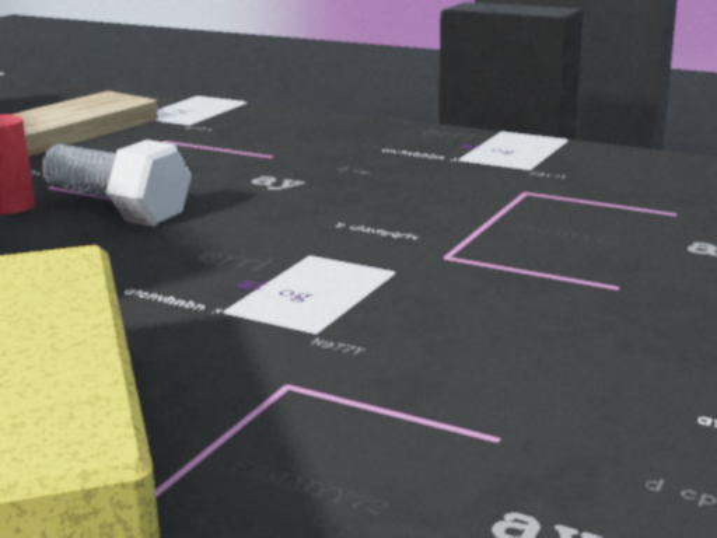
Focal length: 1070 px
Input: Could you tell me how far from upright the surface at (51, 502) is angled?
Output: 1°
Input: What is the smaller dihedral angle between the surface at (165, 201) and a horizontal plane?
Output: 90°
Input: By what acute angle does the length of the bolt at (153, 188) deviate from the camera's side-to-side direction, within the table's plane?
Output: 31°
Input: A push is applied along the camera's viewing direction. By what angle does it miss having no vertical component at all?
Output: 22°
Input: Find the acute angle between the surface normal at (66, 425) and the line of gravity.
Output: 0°
